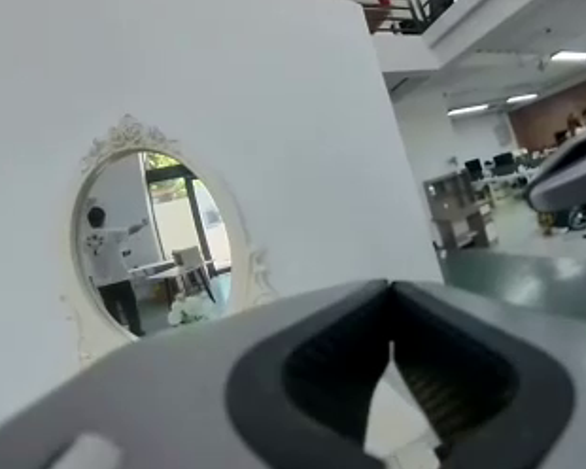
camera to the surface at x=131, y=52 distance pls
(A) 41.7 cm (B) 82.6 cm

B

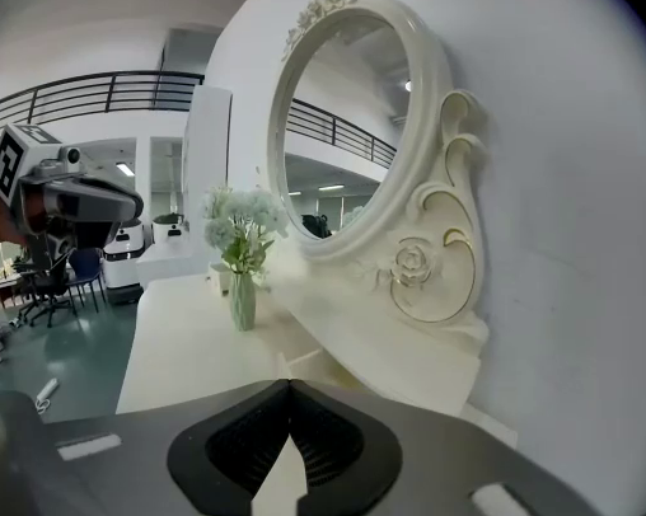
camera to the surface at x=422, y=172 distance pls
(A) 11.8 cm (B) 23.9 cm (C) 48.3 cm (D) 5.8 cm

B

